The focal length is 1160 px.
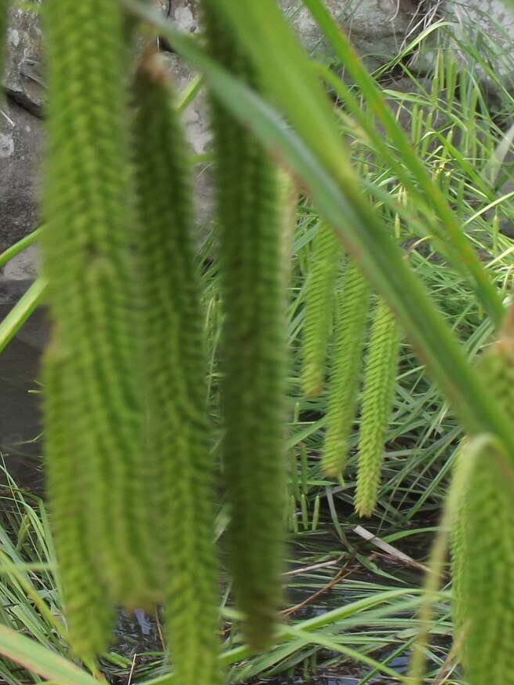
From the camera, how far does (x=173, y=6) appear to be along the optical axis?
3.97 metres

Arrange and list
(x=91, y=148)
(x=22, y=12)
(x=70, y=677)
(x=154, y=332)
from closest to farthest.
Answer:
(x=91, y=148), (x=154, y=332), (x=70, y=677), (x=22, y=12)

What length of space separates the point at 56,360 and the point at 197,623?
0.11m

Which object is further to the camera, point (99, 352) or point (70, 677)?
point (70, 677)

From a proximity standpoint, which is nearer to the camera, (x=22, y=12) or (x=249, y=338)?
(x=249, y=338)

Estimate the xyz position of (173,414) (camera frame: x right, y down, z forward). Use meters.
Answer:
(-0.03, 0.03, 0.41)

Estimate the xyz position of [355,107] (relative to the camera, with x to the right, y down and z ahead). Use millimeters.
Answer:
(55, -130, 646)

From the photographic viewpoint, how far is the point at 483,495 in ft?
1.49

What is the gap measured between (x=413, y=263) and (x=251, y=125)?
1.98 metres

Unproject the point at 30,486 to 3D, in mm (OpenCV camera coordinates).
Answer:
(-529, 338, 2721)

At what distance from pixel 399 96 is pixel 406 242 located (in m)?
0.29

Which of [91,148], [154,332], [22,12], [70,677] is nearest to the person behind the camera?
[91,148]

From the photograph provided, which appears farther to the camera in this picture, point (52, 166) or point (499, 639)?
point (499, 639)

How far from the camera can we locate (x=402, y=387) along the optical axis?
9.23 feet

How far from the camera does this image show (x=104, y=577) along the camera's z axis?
36cm

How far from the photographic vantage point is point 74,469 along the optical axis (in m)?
0.41

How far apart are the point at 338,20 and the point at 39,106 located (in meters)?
1.11

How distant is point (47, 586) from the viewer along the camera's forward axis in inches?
86.9

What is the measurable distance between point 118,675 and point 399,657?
0.55 metres

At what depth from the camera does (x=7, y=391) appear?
126 inches

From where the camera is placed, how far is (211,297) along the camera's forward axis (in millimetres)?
2655

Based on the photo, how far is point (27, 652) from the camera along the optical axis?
0.71 m

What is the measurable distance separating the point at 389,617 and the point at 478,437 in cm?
181
